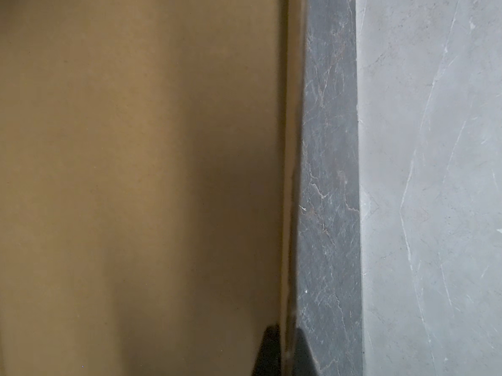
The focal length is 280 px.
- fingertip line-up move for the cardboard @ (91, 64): Left 0.07 metres, then up 0.08 metres
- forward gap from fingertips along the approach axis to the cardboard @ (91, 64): 0.04 metres
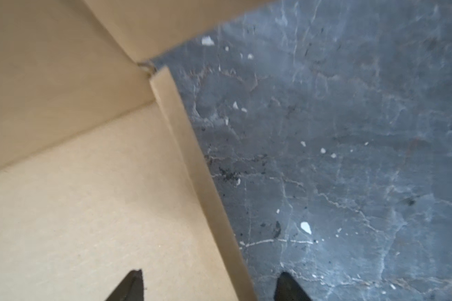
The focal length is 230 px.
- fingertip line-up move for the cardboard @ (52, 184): Left 0.09 metres, then up 0.01 metres
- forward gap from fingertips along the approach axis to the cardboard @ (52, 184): 0.05 metres
